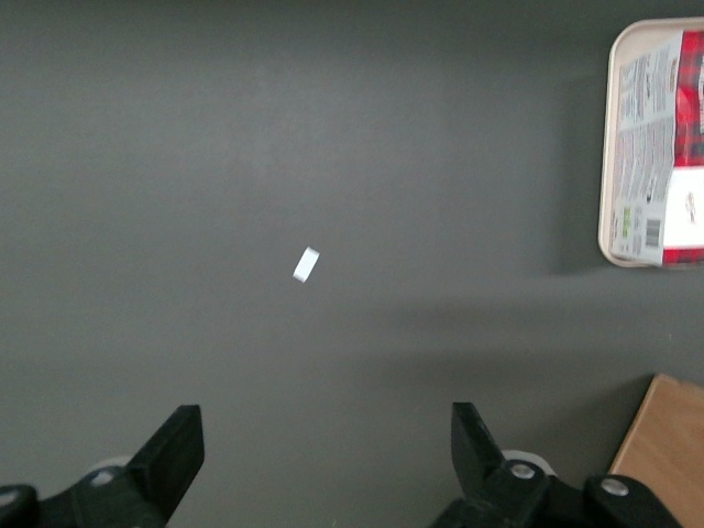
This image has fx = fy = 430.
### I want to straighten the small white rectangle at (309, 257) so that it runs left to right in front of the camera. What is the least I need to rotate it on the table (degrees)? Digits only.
63

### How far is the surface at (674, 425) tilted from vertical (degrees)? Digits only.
3

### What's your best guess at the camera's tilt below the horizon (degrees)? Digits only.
82

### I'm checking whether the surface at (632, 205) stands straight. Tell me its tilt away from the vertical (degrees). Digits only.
1

